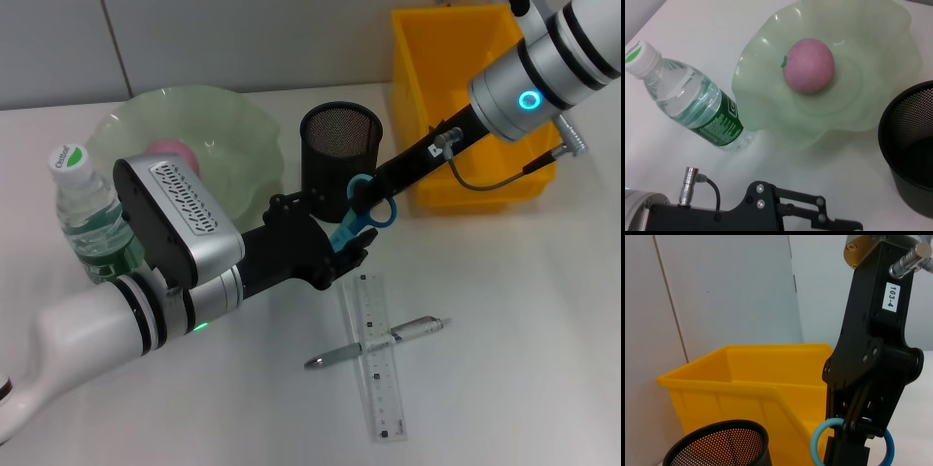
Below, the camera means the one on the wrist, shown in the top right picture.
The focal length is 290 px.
Prompt: narrower than 24 millimetres, the pink peach at (x=809, y=66)?
Response: no

Prompt: Measure the straight-line distance from the green fruit plate at (x=875, y=43) to the pink peach at (x=809, y=66). Measure in mm.
Response: 87 millimetres

Prompt: Depth of the green fruit plate at (x=875, y=43) from the viewer, in mm?
Response: 352 millimetres

Prompt: Find the depth of the pink peach at (x=809, y=66). Measure in mm.
Response: 335 millimetres

